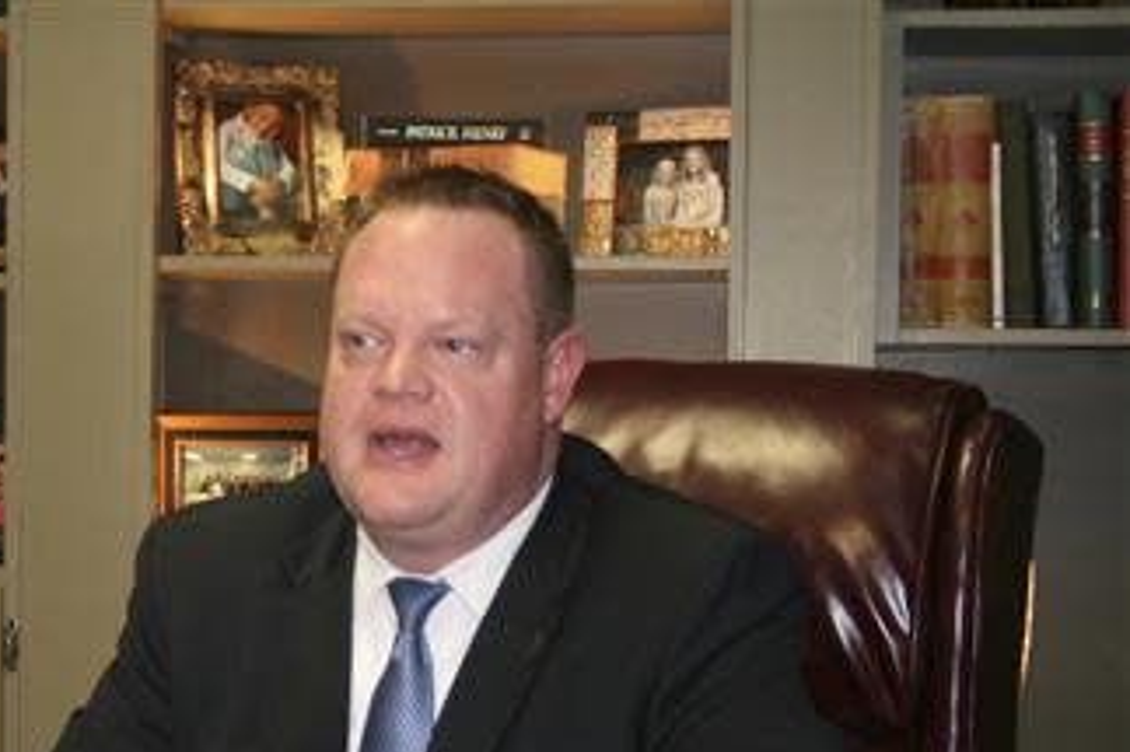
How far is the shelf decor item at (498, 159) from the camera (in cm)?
341.2
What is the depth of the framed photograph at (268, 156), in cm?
350.2
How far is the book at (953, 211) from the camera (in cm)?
339.5
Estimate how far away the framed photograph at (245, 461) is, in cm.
349.2
